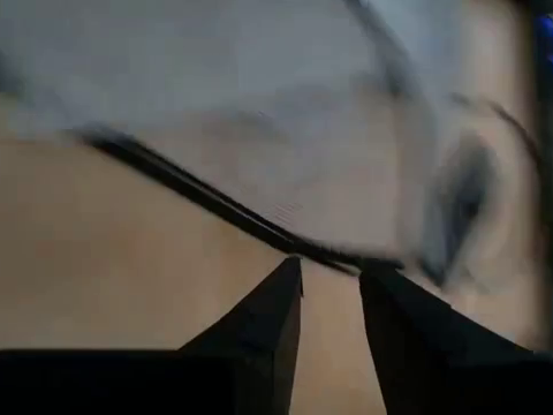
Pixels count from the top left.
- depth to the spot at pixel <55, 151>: 17.6 centimeters
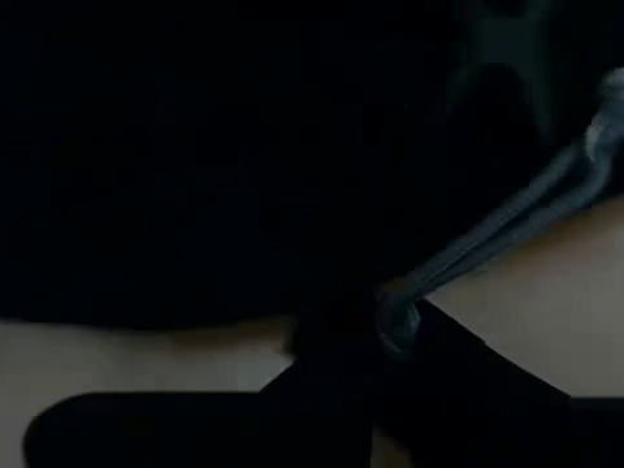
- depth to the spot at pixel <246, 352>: 11.9 centimeters
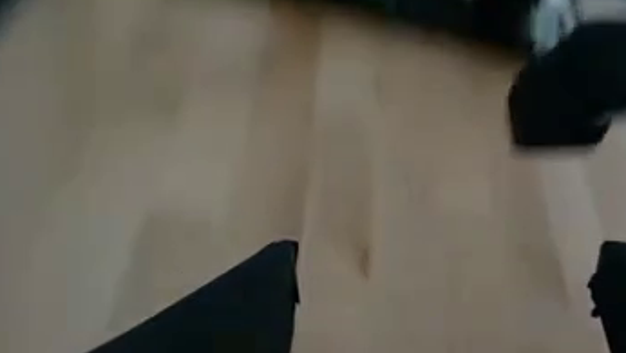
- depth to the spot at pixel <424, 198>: 37.9 centimeters
